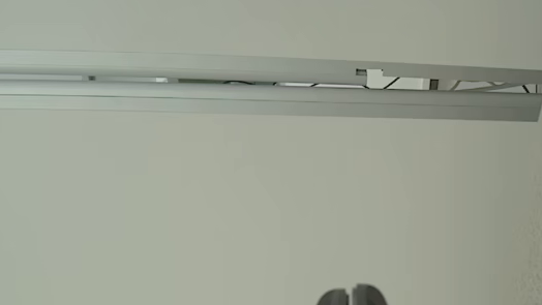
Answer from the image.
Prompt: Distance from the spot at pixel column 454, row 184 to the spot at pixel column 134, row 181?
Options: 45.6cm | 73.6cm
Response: 45.6cm

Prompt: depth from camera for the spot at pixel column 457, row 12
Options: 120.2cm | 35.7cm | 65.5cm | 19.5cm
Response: 65.5cm

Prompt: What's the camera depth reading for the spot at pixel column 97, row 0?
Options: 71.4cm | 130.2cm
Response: 71.4cm

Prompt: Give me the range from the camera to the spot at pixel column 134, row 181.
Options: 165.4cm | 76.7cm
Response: 76.7cm

